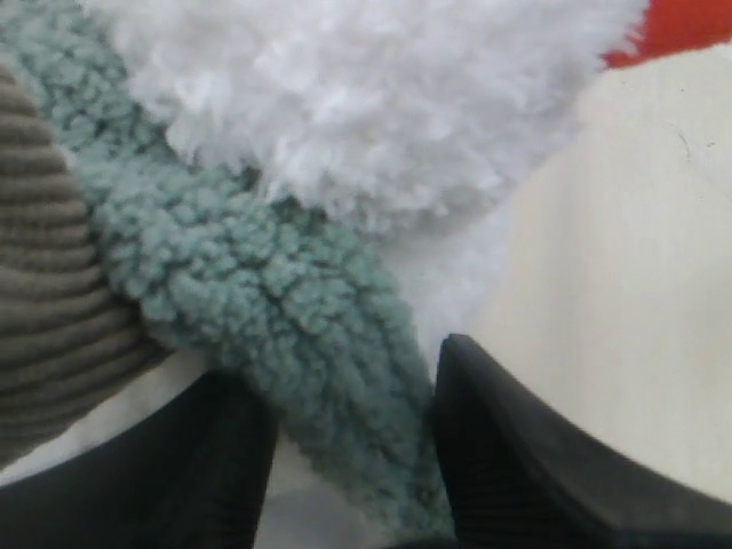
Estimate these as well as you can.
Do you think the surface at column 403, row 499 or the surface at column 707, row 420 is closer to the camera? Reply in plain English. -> Between the surface at column 403, row 499 and the surface at column 707, row 420, the one more in the foreground is the surface at column 403, row 499.
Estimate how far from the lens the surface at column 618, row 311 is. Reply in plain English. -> Relative to the camera, the surface at column 618, row 311 sits at a depth of 10.4 inches.
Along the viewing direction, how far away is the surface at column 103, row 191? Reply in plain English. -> From the viewpoint of this photo, the surface at column 103, row 191 is 3.3 inches away.
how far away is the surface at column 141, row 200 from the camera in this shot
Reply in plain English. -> In camera coordinates, the surface at column 141, row 200 has a depth of 3.3 inches.
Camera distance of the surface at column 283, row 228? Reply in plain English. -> The distance between the lens and the surface at column 283, row 228 is 3.6 inches.
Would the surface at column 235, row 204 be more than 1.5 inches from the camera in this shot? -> yes
